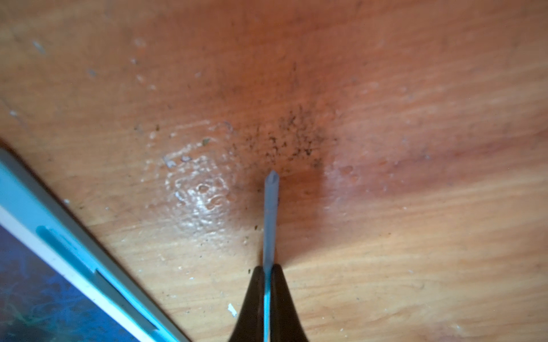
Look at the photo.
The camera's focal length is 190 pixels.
my fingertips and the thin blue-grey plastic stylus seen at 271,207: how far apart? (in inches) Answer in JSON.
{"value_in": 1.5}
